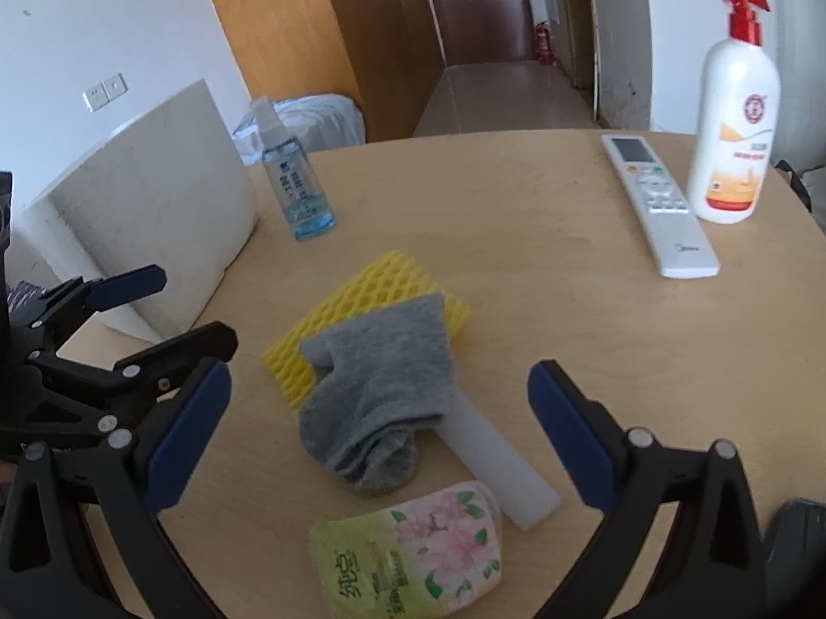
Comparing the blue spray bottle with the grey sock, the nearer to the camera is the grey sock.
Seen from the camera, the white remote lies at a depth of 7 in.
